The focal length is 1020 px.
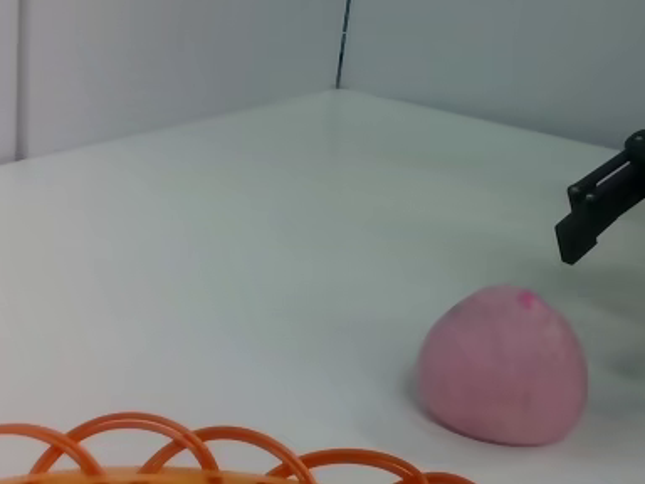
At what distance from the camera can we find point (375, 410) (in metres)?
0.38

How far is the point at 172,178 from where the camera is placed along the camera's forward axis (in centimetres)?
60.4

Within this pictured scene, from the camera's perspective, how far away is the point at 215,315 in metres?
0.44

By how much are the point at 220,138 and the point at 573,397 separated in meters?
0.40

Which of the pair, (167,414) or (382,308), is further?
(382,308)

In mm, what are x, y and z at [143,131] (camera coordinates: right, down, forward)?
(-118, -73, 682)

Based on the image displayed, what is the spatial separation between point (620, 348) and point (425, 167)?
0.874ft

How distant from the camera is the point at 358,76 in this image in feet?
2.91

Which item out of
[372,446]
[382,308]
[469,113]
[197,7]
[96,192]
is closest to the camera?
[372,446]

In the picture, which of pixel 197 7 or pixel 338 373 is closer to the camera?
pixel 338 373

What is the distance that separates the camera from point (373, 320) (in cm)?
45.0

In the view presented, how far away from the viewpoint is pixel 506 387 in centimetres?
34.1

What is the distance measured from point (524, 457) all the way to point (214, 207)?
267 millimetres

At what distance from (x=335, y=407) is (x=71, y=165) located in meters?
0.30

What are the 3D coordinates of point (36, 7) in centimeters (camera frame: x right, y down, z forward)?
(-15.5, -12.8, 56.7)

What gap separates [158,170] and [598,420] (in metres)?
0.33

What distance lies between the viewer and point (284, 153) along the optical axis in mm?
682

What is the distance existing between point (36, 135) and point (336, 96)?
0.32 meters

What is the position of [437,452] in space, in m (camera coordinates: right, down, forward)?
(0.040, 0.073, 0.352)

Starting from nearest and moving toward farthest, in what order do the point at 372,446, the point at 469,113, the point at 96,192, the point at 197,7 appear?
the point at 372,446 → the point at 96,192 → the point at 197,7 → the point at 469,113

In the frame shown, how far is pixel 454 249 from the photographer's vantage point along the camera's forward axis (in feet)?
1.79

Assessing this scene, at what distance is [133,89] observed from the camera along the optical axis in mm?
658

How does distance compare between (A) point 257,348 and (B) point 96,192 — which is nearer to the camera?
(A) point 257,348
